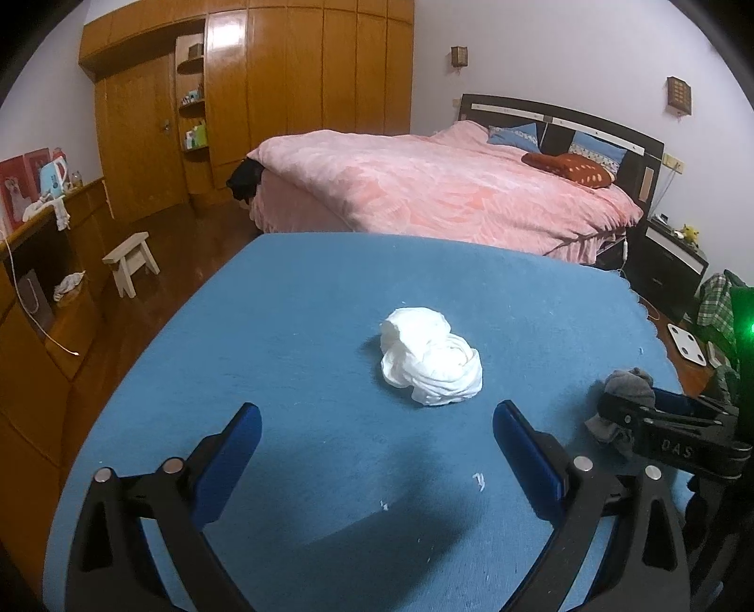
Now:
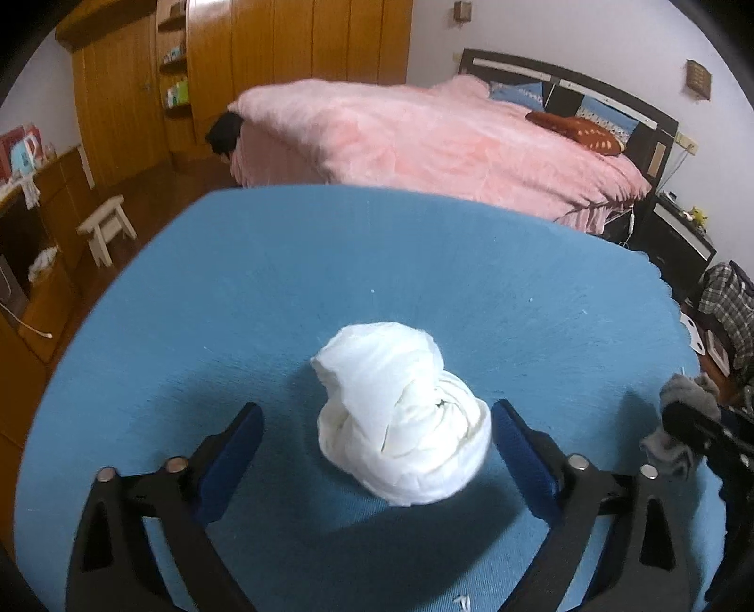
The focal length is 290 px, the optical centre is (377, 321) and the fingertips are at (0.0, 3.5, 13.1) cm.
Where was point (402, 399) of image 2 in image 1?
[429, 344]
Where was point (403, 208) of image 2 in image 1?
[418, 250]
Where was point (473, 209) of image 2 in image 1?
[471, 249]
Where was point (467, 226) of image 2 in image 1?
[466, 261]
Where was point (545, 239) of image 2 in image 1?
[523, 267]
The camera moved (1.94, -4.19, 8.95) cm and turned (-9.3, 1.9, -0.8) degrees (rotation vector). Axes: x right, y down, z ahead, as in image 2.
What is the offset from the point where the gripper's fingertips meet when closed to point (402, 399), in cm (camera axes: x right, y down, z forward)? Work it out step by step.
Match in image 1: (429, 344)
Lens distortion: small
With the camera's turn undone = (429, 344) rotated by (9.3, -1.9, 0.8) degrees = (419, 297)
Disparity in y = 297 - 399 = -102 px
Pixels from centre = 297 - 321 = -24 px
Depth = (focal length * move down - pixels from centre * move ahead) / disparity = (290 * (-4.19) - (-24) * 8.95) / (-102) = (-1215.1 - (-214.8)) / (-102) = -1000.3 / (-102) = 9.8 cm
Right of the camera = (x - centre x) * depth / focal length = (402 - 377) * 9.8 / 290 = 0.8 cm
Down from the camera = (y - centre y) * depth / focal length = (399 - 321) * 9.8 / 290 = 2.6 cm
From the fingertips = (right, down, depth) - fingertips = (0.8, 2.6, 9.8) - (0.0, 3.5, 13.1) = (0.8, -0.9, -3.3) cm
Between the fingers? maybe
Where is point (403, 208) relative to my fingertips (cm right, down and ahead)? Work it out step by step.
Match in image 1: (418, 250)
Lens distortion: small
With the camera's turn undone = (418, 250) rotated by (9.3, -1.9, 0.8) degrees = (412, 199)
Disparity in x = 412 - 403 = 9 px, too small to triangulate
Depth ≈ 25.7 cm
Right of the camera ≈ 2.5 cm
Down from the camera ≈ -10.6 cm
From the fingertips = (right, down, depth) - fingertips = (2.5, -10.6, 25.7) - (0.0, 3.5, 13.1) = (2.5, -14.1, 12.6) cm
Between the fingers? no
